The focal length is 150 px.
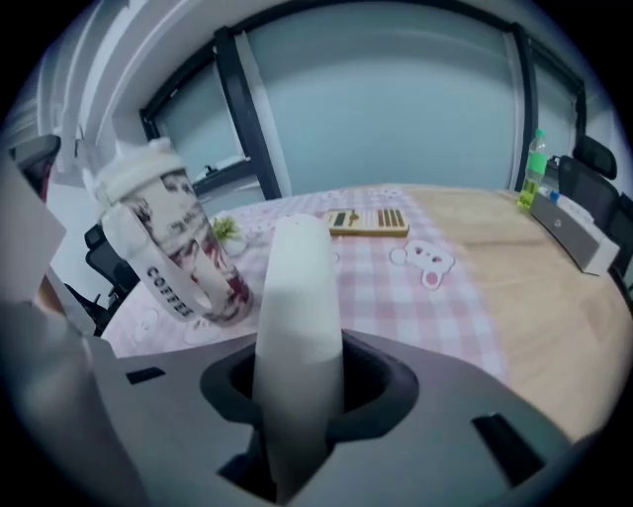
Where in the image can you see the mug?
[167, 238]

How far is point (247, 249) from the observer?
0.939 feet

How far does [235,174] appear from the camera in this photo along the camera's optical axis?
812 mm

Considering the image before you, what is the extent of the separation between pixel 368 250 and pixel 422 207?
0.190m

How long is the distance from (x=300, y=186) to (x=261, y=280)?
0.805 m

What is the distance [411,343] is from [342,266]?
4.69 inches

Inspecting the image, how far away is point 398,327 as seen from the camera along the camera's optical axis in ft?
0.403

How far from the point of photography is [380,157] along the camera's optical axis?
68.2 centimetres

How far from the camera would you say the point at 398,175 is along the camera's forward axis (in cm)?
72.1

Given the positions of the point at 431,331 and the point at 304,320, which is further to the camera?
the point at 431,331

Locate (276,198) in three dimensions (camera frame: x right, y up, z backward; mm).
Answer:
(-239, 334, -859)

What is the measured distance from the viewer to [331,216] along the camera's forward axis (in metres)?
0.270

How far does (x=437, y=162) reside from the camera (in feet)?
2.016

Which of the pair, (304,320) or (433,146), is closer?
(304,320)

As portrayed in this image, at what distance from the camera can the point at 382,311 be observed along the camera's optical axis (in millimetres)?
139

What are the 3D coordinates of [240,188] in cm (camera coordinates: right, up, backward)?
(-51.9, 44.9, -92.2)

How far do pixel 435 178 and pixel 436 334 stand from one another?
0.957 metres

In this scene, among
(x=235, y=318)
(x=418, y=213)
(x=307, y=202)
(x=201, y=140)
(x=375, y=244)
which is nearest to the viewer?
(x=235, y=318)
